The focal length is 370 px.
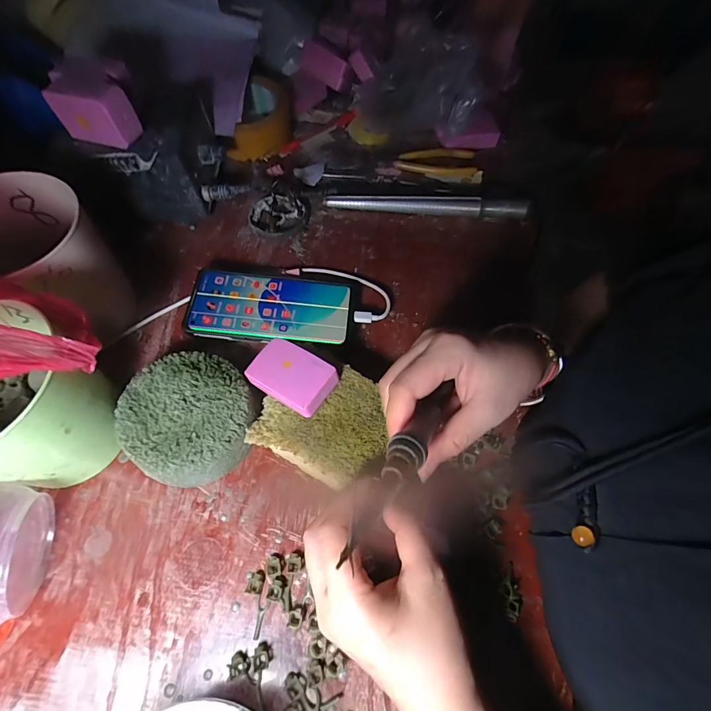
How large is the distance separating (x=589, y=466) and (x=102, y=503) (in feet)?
1.15

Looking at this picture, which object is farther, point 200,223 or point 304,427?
point 200,223

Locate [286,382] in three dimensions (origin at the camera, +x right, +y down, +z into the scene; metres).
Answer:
(-0.054, 0.021, 0.292)

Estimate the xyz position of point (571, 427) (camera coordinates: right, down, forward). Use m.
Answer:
(0.131, 0.044, 0.227)

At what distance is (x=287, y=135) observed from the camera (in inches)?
20.21

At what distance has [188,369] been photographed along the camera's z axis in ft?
1.02

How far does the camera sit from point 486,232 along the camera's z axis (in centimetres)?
46.0

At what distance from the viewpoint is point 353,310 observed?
0.38m

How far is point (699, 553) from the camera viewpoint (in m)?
0.16

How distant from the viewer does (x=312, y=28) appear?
50.6cm

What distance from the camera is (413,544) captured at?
227mm

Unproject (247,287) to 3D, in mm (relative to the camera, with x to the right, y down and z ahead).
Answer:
(-109, -69, 376)

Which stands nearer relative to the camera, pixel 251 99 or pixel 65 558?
pixel 65 558

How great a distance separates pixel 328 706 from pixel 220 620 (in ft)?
0.30

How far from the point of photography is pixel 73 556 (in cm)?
28.4

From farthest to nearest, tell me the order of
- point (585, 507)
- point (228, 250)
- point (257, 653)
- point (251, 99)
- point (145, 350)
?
1. point (251, 99)
2. point (228, 250)
3. point (145, 350)
4. point (257, 653)
5. point (585, 507)

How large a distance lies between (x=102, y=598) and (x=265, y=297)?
27.3 centimetres

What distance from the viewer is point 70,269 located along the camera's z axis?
0.29 metres

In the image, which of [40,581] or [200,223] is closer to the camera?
[40,581]

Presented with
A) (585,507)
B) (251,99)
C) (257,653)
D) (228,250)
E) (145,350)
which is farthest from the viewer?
(251,99)

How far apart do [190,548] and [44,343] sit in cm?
18.0

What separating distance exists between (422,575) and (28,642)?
278mm

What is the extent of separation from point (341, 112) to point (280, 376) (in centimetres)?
44.3
